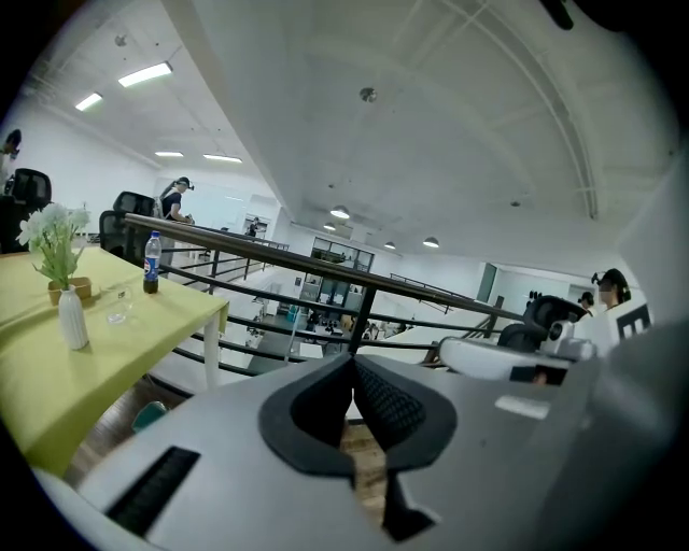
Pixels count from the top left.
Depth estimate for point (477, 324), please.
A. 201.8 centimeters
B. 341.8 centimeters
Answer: B
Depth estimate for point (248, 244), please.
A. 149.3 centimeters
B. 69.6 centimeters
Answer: B
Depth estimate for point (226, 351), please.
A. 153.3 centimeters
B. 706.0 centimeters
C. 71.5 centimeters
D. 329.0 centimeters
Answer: D
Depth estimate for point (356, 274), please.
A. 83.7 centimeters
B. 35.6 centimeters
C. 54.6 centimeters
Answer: A
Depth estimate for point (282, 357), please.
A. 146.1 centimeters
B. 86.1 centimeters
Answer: B
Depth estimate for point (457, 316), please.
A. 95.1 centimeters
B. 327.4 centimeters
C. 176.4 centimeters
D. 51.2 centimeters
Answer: B
